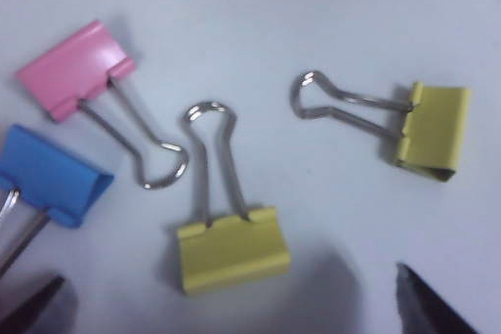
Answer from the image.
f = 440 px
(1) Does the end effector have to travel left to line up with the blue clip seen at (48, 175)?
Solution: Yes
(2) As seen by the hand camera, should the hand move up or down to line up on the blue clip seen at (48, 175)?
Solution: Up
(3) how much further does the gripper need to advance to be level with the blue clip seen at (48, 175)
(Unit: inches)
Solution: 1 inch
